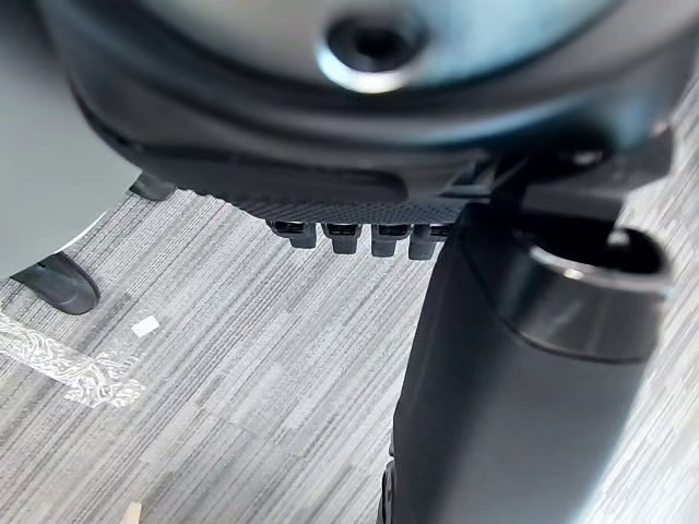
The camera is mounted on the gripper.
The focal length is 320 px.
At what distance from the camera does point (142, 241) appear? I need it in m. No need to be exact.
0.54
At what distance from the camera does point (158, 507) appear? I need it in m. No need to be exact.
0.67
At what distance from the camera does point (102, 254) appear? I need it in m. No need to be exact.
0.52
